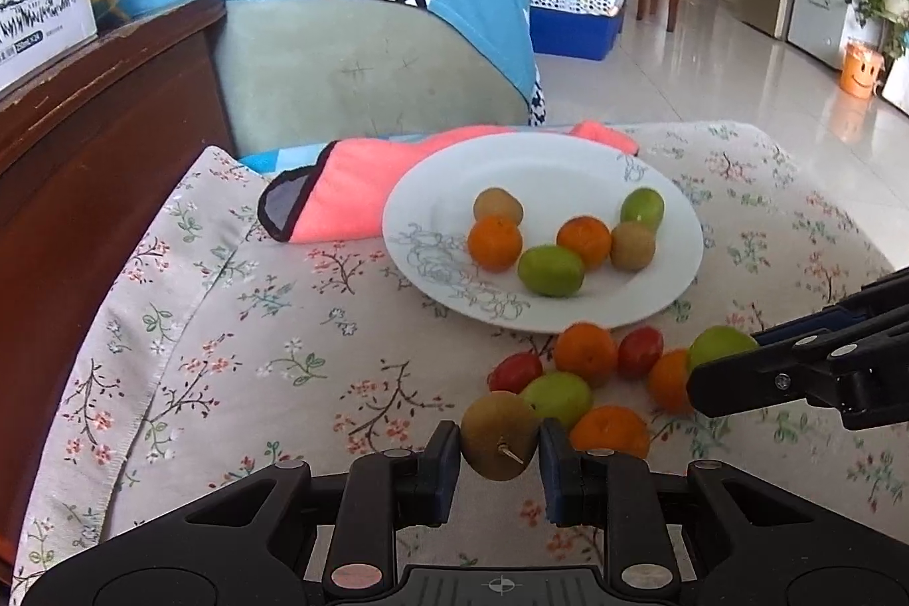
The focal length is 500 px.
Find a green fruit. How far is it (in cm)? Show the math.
Location: (560, 395)
Opposite edges: (537, 378), (580, 417)
Span in the image = √((580 − 537)² + (417 − 378)²) = 58 px
True span ≈ 2.5 cm
Distance from the camera = focal length × true span / span in the image = 500 × 2.5 / 58 = 21.6 cm
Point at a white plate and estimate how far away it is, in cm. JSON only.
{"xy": [662, 291], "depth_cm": 26.7}
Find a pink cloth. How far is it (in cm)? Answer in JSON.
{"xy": [344, 185], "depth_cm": 32.2}
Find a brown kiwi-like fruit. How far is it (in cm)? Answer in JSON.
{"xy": [498, 444], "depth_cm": 14.7}
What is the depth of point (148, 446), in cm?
20.5
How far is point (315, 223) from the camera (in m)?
0.30
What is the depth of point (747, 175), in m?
0.40
